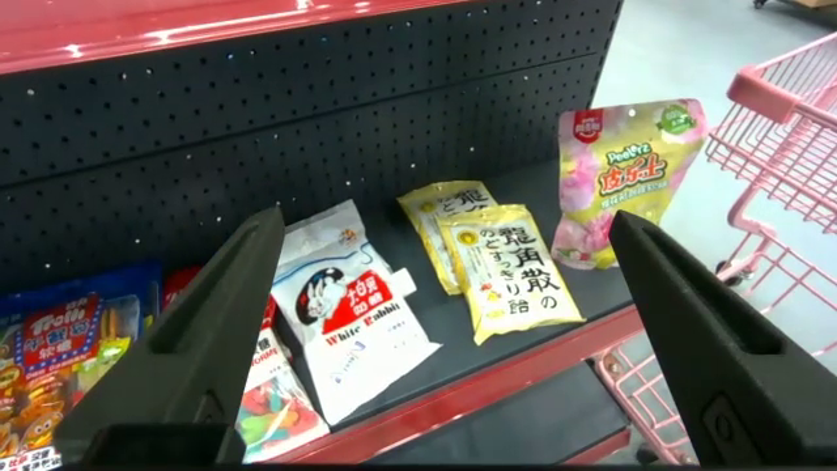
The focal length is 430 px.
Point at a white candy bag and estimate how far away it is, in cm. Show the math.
Location: (358, 331)
Edges: (289, 228), (385, 388)
Apparent size = √((385 − 289)² + (388 − 228)²) = 187 px
True size ≈ 21.5 cm
Depth = focal length × true size / apparent size = 430 × 21.5 / 187 = 49.4 cm
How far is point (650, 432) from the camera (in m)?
0.777
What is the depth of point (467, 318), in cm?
50.1
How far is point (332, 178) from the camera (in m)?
0.570
